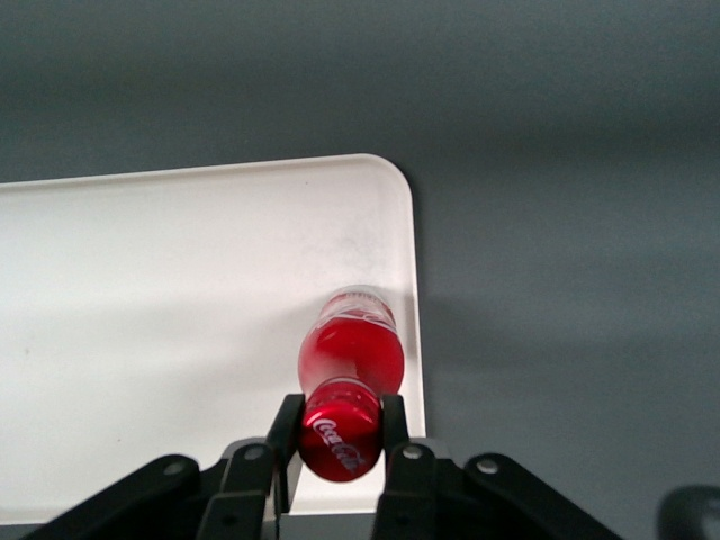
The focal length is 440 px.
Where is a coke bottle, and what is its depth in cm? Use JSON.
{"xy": [348, 378], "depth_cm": 14.0}
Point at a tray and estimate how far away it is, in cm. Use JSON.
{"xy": [169, 282], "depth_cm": 32.3}
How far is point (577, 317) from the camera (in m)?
0.314
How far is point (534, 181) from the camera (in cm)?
30.5
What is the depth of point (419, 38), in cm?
29.9
